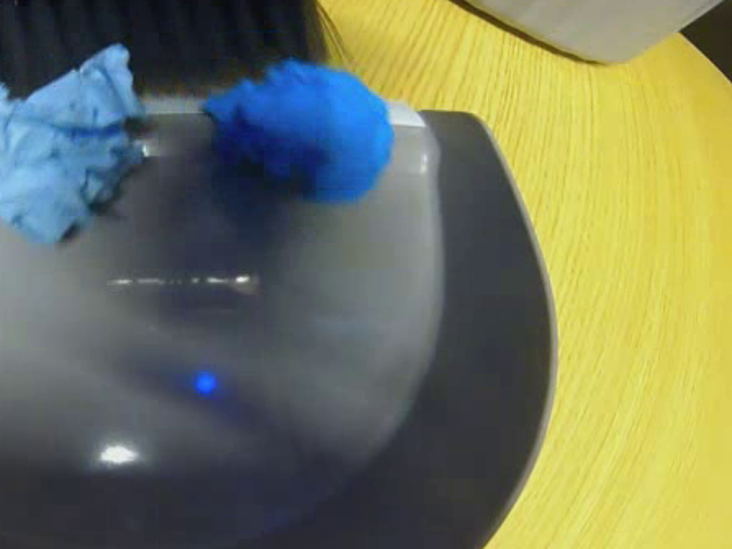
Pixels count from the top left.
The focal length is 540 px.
**what depth is point <213, 225> at
In cm, please. No need to be exact. Digits only.**
16

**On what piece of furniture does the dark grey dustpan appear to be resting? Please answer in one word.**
Table

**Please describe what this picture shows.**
The picture shows a dark grey dustpan on a yellow wood-grain surface, with two crumpled blue wads near its edge, black brush bristles in the upper left and part of a pale object at the top right.

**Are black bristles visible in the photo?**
Yes, black bristles are visible in the upper left.

**Give me the depth of the dustpan at pixel <123, 426>. In cm, please. No need to be exact. Digits only.**
13

**Guess how far point <45, 285> is from the lens. In cm, please. No need to be exact. Digits only.**
14

